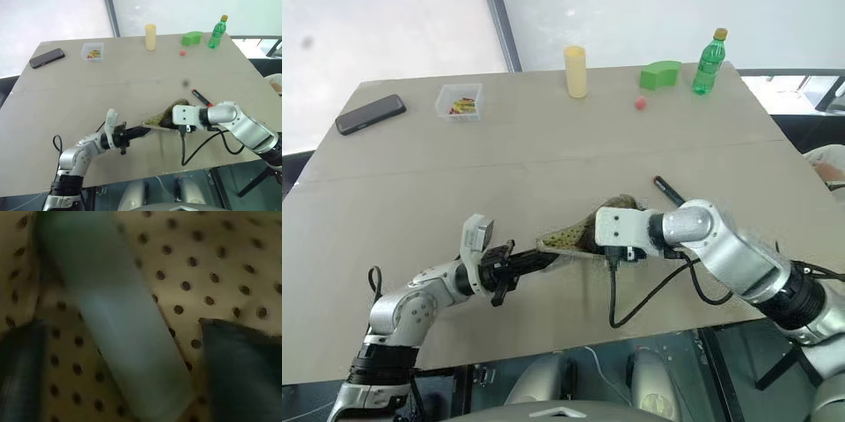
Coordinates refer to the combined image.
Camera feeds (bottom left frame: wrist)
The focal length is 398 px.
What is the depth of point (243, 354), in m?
0.08
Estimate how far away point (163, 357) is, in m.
0.13
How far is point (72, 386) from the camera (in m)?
0.13
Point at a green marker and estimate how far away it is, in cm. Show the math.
Location: (111, 326)
Edges: (69, 292), (134, 263)
Size in the image = √((134 − 69)² + (292 − 263)²) = 71 px
Real size ≈ 2.3 cm
Distance from the camera = focal length × real size ÷ size in the image = 398 × 2.3 ÷ 71 = 12.9 cm
